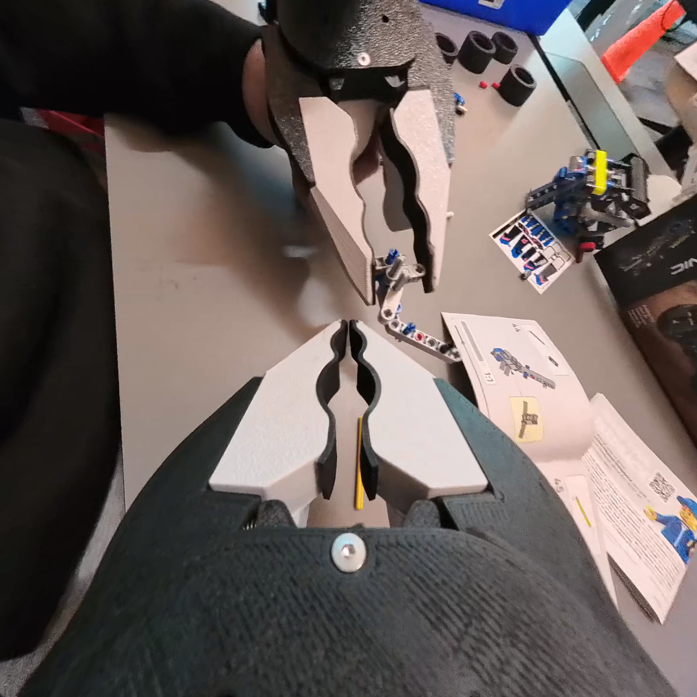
Question: 0.29 m: is the spot at pixel <440, 251> farther than that from the camera?
Answer: No

Question: Could you check which is nearer to the camera, the spot at pixel <172, 74> or the spot at pixel <643, 300>?
Answer: Comparing the spot at pixel <172, 74> and the spot at pixel <643, 300>, the smaller distance from the camera belongs to the spot at pixel <172, 74>.

Question: Which is closest to the camera between the spot at pixel <446, 167> and the spot at pixel <74, 232>?
Answer: In the depth comparison of the spot at pixel <446, 167> and the spot at pixel <74, 232>, the closer one is the spot at pixel <446, 167>.

Question: From the camera, how far is the spot at pixel <633, 68>? Roughly is fine.
Answer: Relative to the camera, the spot at pixel <633, 68> sits at a depth of 2.56 m.

